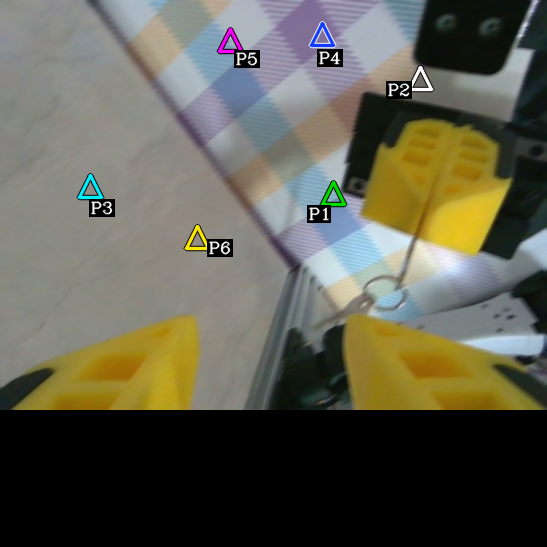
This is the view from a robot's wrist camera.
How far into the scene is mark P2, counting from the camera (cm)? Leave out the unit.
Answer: 17.9
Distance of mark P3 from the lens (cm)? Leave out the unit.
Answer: 40.5
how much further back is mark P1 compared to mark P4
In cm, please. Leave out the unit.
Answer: 10.1
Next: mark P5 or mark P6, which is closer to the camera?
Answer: mark P6
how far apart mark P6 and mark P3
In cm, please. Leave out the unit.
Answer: 17.4
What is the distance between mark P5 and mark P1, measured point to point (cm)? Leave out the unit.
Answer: 38.0
